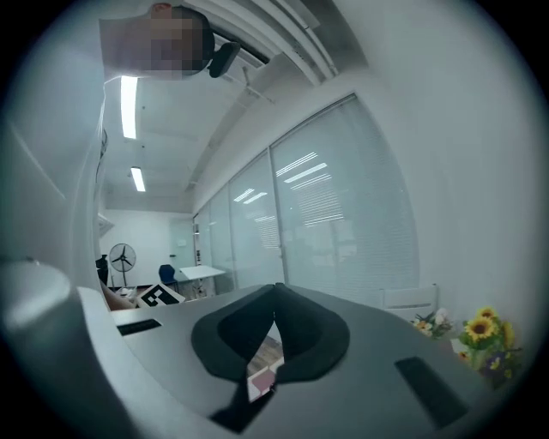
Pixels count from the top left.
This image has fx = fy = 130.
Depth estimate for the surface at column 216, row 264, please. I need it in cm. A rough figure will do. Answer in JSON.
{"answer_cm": 259}
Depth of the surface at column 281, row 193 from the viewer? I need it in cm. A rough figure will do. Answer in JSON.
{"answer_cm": 132}
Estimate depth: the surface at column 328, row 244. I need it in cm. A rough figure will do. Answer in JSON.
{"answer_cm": 98}
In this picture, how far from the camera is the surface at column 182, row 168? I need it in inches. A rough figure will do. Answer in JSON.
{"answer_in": 111}
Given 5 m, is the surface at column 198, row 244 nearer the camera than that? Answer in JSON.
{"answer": true}
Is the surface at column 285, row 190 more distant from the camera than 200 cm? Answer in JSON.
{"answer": false}
